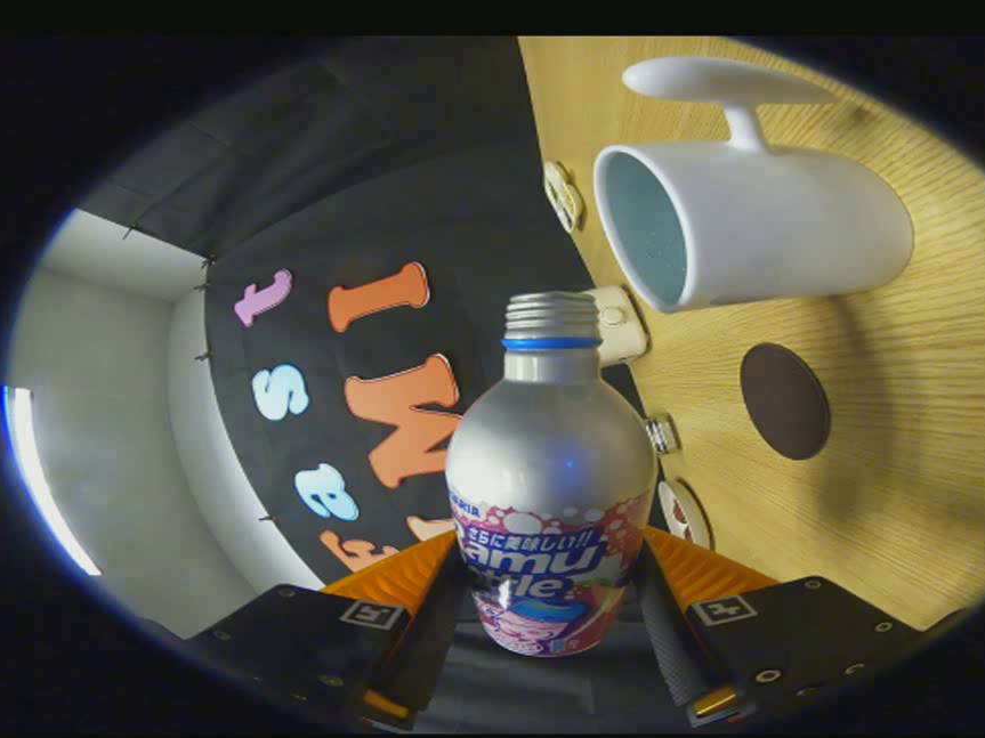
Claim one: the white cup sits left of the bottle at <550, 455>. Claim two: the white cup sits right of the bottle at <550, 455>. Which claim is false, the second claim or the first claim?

The first claim.

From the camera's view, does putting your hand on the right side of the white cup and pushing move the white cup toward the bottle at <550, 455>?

Yes.

